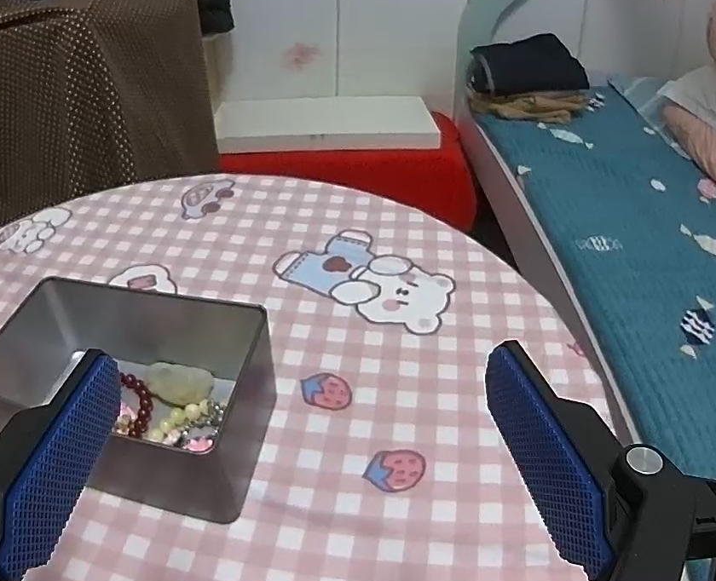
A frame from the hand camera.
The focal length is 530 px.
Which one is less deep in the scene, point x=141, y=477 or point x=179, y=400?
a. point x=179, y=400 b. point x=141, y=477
b

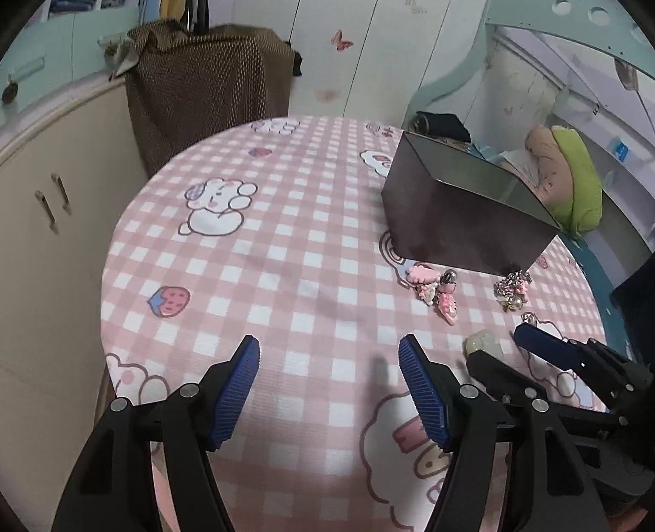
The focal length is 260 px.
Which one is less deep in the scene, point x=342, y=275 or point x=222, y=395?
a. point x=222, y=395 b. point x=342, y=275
a

